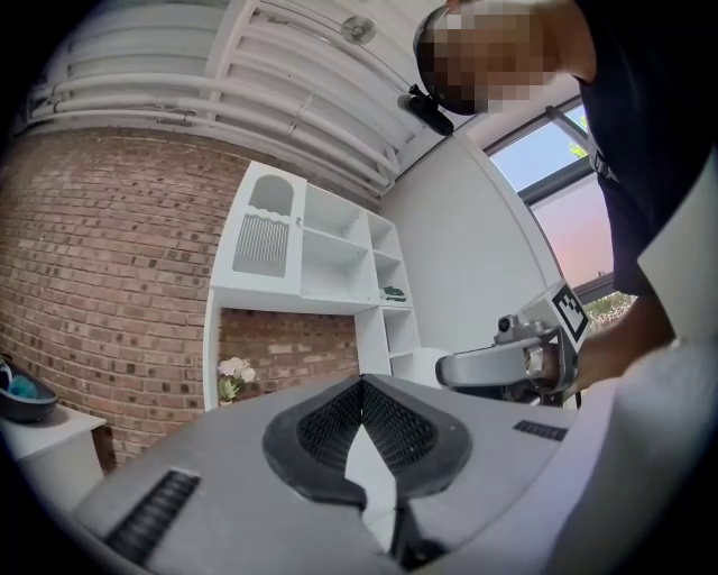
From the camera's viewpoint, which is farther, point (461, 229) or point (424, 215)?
point (424, 215)

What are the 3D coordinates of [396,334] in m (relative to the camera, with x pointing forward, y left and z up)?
(1.126, -0.241, -0.324)

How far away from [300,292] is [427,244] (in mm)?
1225

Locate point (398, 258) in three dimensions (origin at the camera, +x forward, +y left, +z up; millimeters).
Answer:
(1191, -269, 204)

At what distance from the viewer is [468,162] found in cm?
116.5

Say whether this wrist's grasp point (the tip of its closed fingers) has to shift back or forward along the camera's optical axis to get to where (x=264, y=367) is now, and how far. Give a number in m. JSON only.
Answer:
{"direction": "forward", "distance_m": 0.610}

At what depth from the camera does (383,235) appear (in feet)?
4.45

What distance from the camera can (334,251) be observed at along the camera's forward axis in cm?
96.6

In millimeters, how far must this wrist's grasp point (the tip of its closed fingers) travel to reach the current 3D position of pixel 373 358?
845

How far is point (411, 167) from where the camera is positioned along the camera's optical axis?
5.513 feet

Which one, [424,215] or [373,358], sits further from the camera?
[424,215]

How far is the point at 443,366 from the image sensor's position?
122 mm

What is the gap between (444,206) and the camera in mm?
1332

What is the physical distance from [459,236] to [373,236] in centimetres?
70.2

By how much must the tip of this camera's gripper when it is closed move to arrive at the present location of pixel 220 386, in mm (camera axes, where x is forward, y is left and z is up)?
(379, 557, -336)

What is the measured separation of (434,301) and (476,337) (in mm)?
423

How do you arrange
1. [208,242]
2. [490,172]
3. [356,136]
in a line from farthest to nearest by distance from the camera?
[356,136] → [490,172] → [208,242]

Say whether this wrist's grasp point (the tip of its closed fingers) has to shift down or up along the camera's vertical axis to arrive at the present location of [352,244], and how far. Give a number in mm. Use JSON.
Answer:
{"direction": "up", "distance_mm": 293}

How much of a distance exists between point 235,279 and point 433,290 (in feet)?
4.34

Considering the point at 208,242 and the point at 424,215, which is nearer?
the point at 208,242

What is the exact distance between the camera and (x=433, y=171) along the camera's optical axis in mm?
1451

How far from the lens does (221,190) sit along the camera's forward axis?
2.728 ft

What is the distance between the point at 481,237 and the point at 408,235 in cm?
69.4

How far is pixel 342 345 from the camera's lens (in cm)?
104.2

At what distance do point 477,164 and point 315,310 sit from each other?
1.72 metres

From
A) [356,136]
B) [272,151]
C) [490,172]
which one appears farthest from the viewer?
[356,136]

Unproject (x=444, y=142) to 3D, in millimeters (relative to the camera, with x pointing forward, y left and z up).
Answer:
(1356, -880, 1535)
